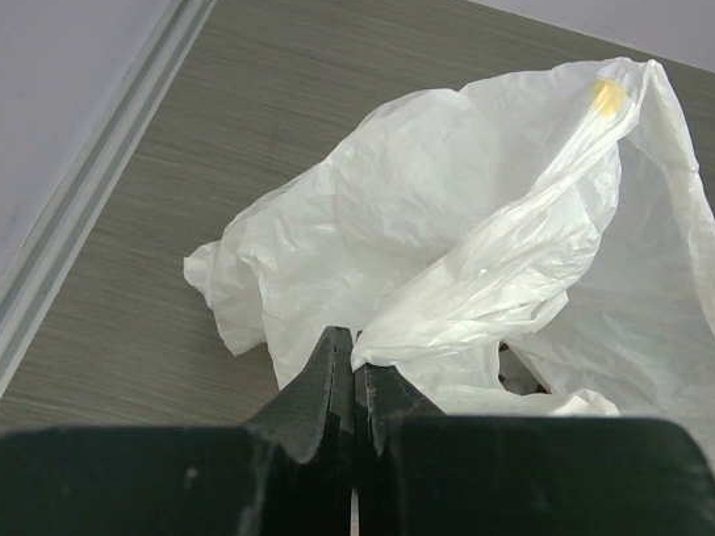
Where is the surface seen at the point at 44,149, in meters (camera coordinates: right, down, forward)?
(-0.278, -0.105, 0.459)

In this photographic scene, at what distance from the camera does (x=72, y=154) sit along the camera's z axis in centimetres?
49.9

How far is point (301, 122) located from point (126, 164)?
0.164 metres

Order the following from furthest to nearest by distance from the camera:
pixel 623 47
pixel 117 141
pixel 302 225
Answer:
pixel 623 47 → pixel 117 141 → pixel 302 225

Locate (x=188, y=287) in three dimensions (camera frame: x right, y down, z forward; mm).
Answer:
(-135, 15, 415)

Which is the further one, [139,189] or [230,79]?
[230,79]

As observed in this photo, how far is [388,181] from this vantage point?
0.221 metres

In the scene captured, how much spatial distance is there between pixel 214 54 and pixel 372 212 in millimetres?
388

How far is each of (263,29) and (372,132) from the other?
0.401m

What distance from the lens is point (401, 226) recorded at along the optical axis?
8.82 inches

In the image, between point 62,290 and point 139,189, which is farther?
point 139,189

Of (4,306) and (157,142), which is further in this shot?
(157,142)

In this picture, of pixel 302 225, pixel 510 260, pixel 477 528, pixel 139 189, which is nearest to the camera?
pixel 477 528

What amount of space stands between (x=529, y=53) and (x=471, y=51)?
0.071 m

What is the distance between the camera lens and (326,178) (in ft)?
0.774

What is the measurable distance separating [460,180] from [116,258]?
31.8cm

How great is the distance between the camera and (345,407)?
0.090 m

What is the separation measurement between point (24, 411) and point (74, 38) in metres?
0.321

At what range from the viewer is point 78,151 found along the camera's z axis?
1.643 ft

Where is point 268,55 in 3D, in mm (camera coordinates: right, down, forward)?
(-91, -219, 538)

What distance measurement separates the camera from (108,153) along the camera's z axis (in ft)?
1.581

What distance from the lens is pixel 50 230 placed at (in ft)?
1.468

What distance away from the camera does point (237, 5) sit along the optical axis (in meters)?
0.564
